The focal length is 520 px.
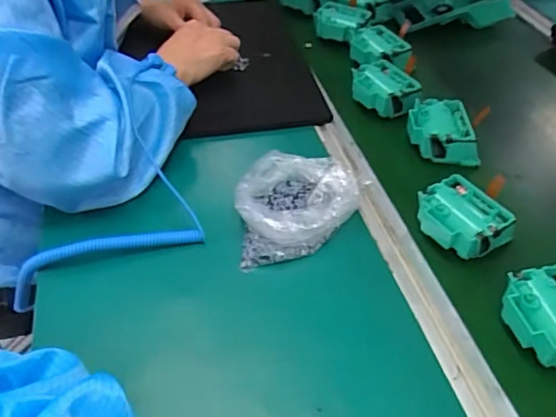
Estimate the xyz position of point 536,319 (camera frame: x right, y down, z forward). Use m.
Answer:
(0.203, 0.087, 0.403)

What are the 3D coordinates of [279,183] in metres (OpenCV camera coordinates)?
(0.002, -0.026, 0.537)

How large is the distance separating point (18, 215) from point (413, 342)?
0.41 m

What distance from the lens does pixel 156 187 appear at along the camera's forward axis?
0.52 meters

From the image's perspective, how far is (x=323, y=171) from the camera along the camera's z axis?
0.53m

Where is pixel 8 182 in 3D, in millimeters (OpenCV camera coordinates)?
(-234, -23, 459)

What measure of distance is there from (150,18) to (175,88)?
22.8 centimetres

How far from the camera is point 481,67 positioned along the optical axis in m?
0.82

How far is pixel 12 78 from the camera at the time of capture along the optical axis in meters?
0.41

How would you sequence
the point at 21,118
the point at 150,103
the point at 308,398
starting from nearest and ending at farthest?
the point at 308,398
the point at 21,118
the point at 150,103

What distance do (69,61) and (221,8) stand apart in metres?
0.43

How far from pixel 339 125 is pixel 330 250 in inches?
8.26

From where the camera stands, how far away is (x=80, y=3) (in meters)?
0.47

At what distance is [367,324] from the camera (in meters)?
0.43

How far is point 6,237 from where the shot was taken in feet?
1.87

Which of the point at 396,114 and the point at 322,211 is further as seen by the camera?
the point at 396,114

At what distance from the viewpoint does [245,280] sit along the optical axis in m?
0.46

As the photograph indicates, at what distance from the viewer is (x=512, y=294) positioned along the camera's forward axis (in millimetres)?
415

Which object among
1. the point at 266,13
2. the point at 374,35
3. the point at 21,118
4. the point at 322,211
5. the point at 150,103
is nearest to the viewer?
the point at 21,118

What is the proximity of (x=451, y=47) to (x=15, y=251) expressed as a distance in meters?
0.71

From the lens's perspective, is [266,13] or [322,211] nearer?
[322,211]

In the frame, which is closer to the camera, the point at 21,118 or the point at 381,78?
the point at 21,118

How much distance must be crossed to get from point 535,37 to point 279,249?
2.124 feet
